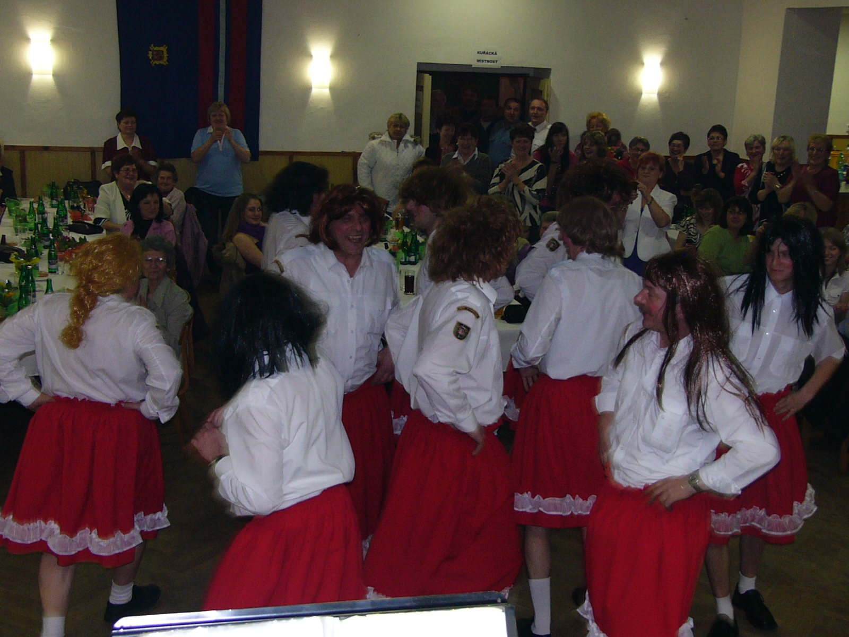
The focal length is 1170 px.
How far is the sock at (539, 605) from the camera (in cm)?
478.0
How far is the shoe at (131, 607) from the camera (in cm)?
495.1
